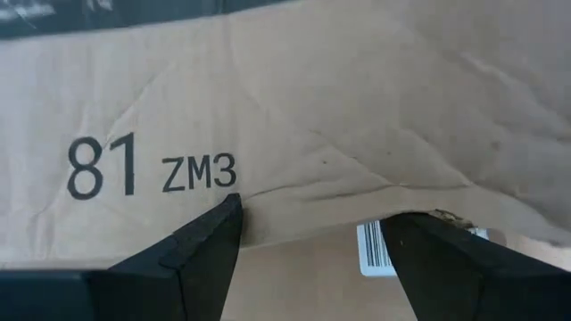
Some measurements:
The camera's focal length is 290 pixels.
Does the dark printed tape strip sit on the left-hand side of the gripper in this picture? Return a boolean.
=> true
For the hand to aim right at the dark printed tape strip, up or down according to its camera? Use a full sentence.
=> To point right at the dark printed tape strip, the image-frame shift for the gripper is up.
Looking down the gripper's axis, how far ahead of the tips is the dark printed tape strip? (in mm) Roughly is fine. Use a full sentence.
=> Counting only the direction the gripper points, the dark printed tape strip is ahead of the jaw tips by 53 millimeters.
